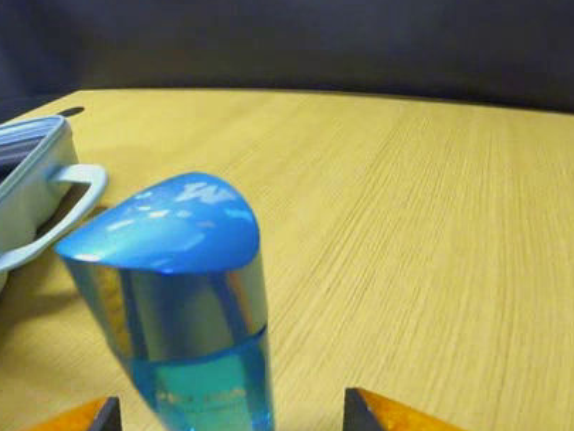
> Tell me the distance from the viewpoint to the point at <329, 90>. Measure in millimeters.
632mm
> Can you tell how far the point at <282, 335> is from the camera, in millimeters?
255mm
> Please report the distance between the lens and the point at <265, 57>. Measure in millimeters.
631mm
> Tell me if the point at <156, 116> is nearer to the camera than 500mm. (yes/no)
No
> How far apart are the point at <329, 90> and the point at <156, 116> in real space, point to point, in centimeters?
25.3cm
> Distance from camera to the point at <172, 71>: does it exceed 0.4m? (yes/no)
Yes
